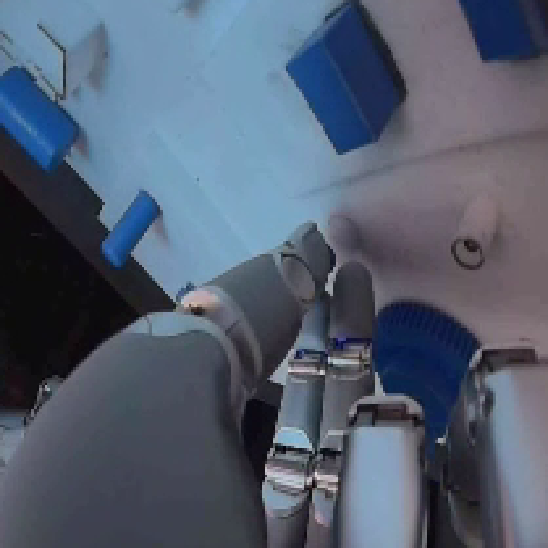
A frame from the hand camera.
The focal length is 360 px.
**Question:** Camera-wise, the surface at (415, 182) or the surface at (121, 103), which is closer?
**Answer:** The surface at (415, 182).

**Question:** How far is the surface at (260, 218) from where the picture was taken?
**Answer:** 17.4 centimetres.

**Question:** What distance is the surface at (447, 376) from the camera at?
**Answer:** 13.0 centimetres.

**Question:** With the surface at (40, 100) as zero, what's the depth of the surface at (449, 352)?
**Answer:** -7.3 centimetres.

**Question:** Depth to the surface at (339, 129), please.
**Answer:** 8.0 centimetres.

